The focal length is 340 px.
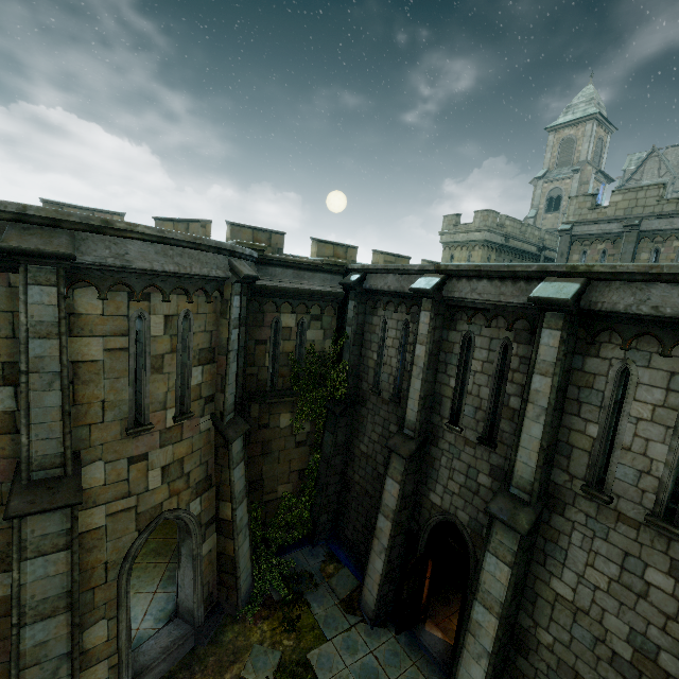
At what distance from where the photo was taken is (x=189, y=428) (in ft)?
27.6

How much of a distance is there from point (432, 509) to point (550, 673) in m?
3.65

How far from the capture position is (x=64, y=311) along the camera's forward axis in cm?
585

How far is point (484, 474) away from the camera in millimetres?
8227

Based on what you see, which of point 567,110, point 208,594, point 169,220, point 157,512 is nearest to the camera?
point 157,512

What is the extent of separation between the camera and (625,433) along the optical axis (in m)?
6.02

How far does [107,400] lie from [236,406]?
11.3 ft

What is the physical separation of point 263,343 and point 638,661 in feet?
35.1

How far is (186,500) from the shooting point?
8484mm

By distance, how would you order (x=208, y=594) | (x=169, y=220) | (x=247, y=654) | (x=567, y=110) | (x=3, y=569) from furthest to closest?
(x=567, y=110) → (x=169, y=220) → (x=208, y=594) → (x=247, y=654) → (x=3, y=569)

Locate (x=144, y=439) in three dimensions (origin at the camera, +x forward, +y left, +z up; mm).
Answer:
(7453, 4274, -2201)

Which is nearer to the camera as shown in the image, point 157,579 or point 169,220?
point 157,579

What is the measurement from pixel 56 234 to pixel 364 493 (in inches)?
427

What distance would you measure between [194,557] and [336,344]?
7.84 m

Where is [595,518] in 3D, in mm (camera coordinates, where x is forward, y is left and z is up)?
(6375, -4811, -3357)

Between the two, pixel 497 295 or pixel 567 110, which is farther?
pixel 567 110

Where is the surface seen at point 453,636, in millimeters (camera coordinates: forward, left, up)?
(9688, -3254, -8461)

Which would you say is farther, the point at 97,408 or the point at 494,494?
the point at 494,494

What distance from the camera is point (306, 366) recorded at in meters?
11.9

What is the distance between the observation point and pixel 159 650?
27.9 ft

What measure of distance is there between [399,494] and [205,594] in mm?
6048

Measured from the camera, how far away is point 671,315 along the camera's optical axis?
535 centimetres

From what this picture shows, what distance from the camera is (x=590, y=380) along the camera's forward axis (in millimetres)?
6457
